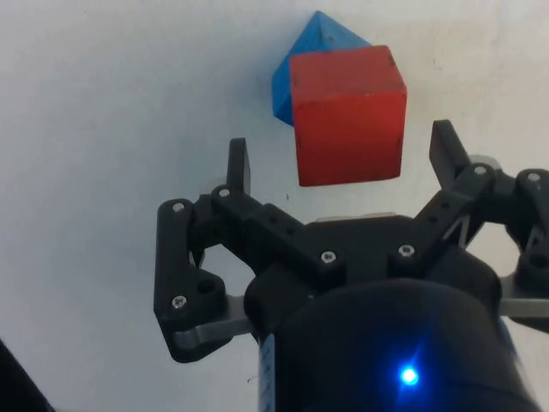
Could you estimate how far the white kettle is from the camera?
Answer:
no white kettle in this image
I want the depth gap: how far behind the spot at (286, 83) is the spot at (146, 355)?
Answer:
23.4 cm
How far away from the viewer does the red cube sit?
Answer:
22.4 cm
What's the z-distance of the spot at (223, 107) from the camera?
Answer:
33.9 cm
